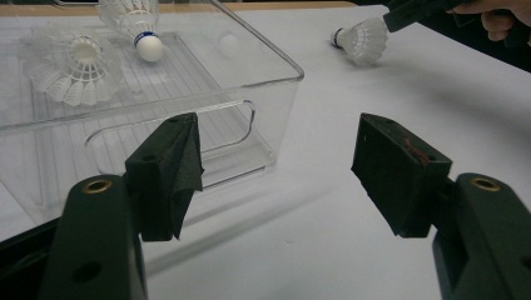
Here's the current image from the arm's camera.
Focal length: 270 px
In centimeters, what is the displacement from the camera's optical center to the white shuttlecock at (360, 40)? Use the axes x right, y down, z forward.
[12.8, -15.0, 36.9]

